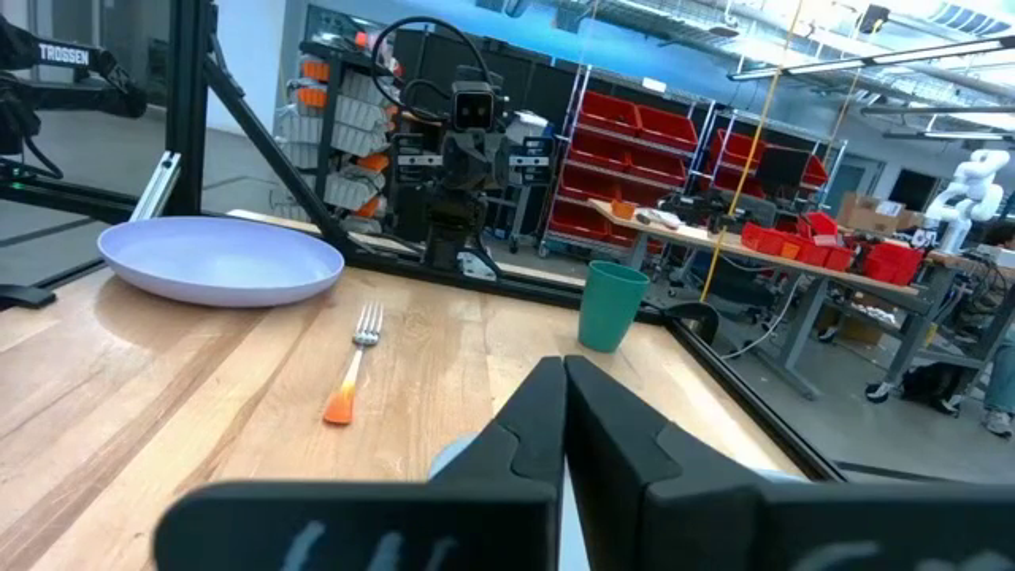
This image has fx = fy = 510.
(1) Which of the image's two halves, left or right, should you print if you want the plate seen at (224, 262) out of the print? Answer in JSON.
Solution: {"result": "right"}
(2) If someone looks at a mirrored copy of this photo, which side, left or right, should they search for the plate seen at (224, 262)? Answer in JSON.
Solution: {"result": "right"}
